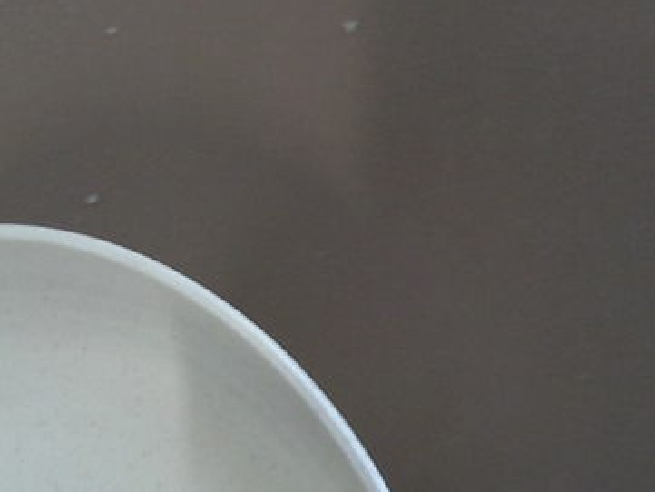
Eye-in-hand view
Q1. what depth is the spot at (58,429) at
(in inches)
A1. Looks like 7.6 in.

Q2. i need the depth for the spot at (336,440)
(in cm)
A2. Close to 17.3 cm.

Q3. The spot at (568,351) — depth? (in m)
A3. Roughly 0.204 m.

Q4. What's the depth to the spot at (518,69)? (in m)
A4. 0.212 m from the camera.

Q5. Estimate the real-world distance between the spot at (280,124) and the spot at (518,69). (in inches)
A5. It's about 2.7 in.

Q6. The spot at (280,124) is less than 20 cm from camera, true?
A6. No

